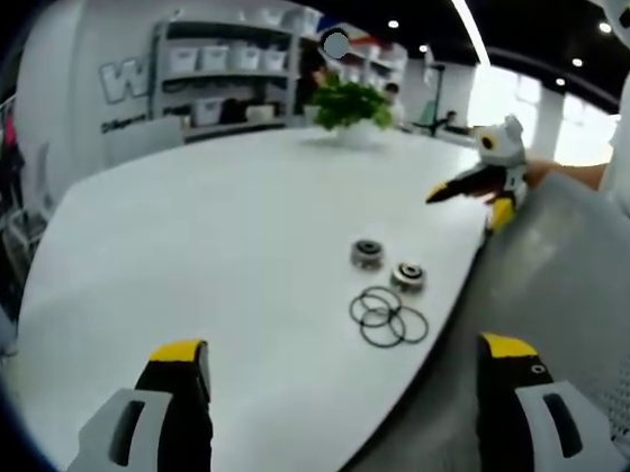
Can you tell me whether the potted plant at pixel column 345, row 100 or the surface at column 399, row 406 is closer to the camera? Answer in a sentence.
Between the potted plant at pixel column 345, row 100 and the surface at column 399, row 406, the lens is nearest to the surface at column 399, row 406.
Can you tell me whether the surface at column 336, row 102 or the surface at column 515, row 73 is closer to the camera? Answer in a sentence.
Between the surface at column 336, row 102 and the surface at column 515, row 73, the lens is nearest to the surface at column 336, row 102.
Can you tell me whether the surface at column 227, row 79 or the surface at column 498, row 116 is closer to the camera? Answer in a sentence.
Between the surface at column 227, row 79 and the surface at column 498, row 116, the lens is nearest to the surface at column 227, row 79.
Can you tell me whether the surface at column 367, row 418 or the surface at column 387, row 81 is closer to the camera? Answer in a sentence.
Between the surface at column 367, row 418 and the surface at column 387, row 81, the lens is nearest to the surface at column 367, row 418.
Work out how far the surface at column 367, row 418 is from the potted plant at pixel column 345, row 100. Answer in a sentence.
A string stretched from the surface at column 367, row 418 to the potted plant at pixel column 345, row 100 would measure 0.93 metres.
